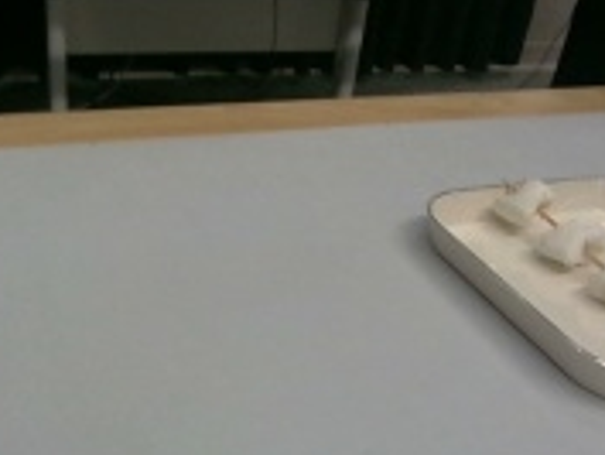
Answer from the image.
How far away from the viewer does the surface at (487, 159) sit? Round it. Answer: The camera is 49 centimetres from the surface at (487, 159).
Compute the depth of the surface at (586, 439) in camera coordinates. Round it. Answer: Estimated at 27 centimetres.
Give me the depth of the tray seen at (538, 313). Round it. Answer: 31 centimetres, roughly.
